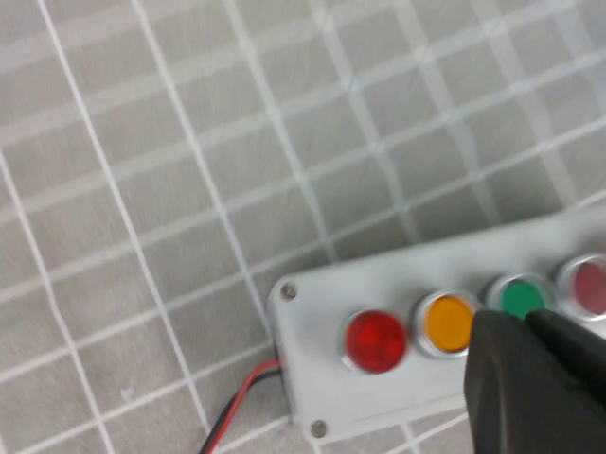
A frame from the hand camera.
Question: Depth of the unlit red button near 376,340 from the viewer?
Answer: The camera is 225 millimeters from the unlit red button near 376,340.

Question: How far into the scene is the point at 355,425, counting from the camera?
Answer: That's 239 millimeters.

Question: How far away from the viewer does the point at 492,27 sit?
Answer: I'd say 343 millimeters.

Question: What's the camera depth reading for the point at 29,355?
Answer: Close to 292 millimeters.

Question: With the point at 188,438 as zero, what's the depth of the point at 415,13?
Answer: 46 millimeters farther.

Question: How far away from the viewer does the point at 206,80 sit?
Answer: Approximately 319 millimeters.

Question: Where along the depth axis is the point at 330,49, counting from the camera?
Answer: That's 331 millimeters.

